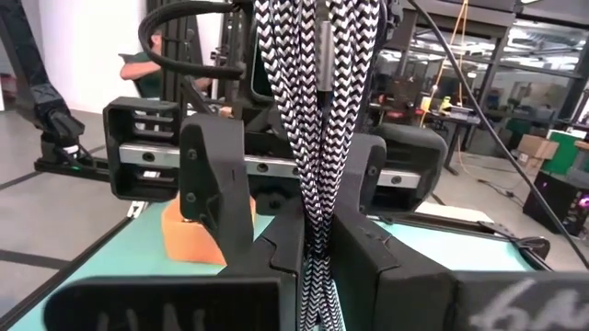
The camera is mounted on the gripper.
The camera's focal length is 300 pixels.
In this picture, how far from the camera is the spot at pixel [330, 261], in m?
Roughly 0.10 m from the viewpoint.
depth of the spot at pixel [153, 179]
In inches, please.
That's 7 in.
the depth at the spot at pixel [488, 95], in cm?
435 cm.
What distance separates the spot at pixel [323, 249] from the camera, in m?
Around 0.09 m.
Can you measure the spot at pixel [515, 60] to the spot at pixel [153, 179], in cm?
About 537 cm, straight-line.
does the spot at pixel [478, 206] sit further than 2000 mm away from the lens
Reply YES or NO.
YES
